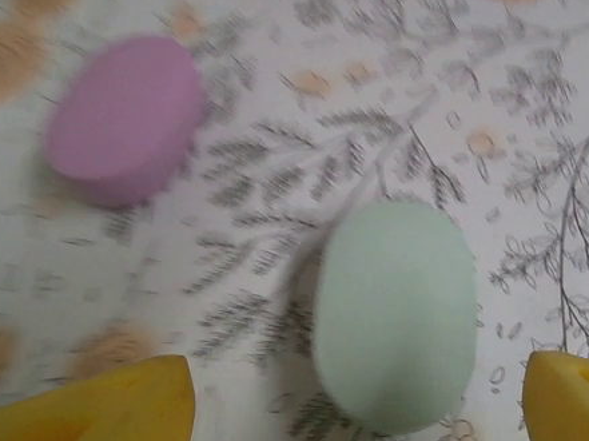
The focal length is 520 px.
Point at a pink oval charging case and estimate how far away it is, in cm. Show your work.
Position in the image: (119, 132)
Endpoints: (80, 194), (180, 44)
Apparent size = sqrt((180 - 80)^2 + (194 - 44)^2) = 180 px
Real size: about 5.9 cm
Distance = focal length * real size / apparent size = 520 * 5.9 / 180 = 17.0 cm
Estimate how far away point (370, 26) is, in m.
0.213
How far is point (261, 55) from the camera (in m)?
0.206
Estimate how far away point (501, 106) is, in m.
0.192
